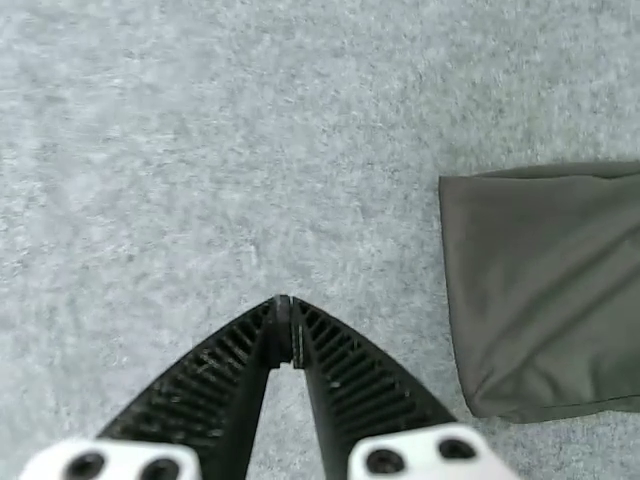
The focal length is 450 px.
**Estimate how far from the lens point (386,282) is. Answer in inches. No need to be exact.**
12 inches

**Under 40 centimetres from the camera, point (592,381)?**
yes

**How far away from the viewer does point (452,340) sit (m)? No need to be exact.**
0.29 metres

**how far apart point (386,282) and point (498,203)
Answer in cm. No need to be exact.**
9 centimetres

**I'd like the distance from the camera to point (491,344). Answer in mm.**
293 millimetres

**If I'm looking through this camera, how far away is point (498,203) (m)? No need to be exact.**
0.30 metres

